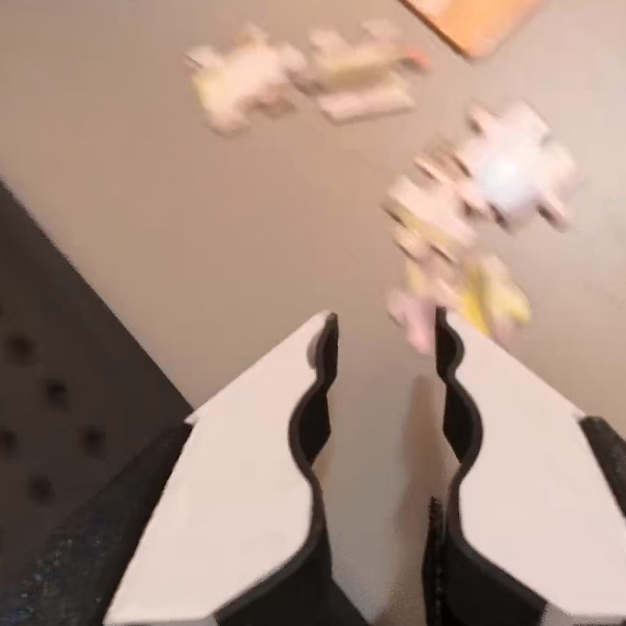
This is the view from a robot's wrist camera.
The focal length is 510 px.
> What is the depth value of the spot at x=584, y=353?
Options: 16 cm | 8 cm | 35 cm
16 cm
> What is the distance between the spot at x=339, y=140 and the spot at x=497, y=488, measured point to point?
Options: 26 cm | 16 cm
16 cm
> How far would I have to move to get from the spot at x=466, y=299 to the spot at x=584, y=353 in a straight line?
Options: 8 cm | 4 cm
4 cm
> If you measured straight from the spot at x=141, y=553 to the spot at x=359, y=8 with a ruler, what would you get?
Options: 21 cm | 10 cm | 42 cm
21 cm
> I wonder if the spot at x=497, y=488 is further away from the camera than the spot at x=339, y=140.
Options: No | Yes
No
> How far away from the viewer does the spot at x=466, y=299 sit?
Options: 36 cm | 9 cm | 71 cm | 18 cm
18 cm
> please estimate depth for the spot at x=141, y=553
Options: 4 cm | 7 cm
7 cm
> What depth does the camera see the spot at x=359, y=8 at?
Options: 11 cm | 3 cm | 6 cm | 21 cm
21 cm
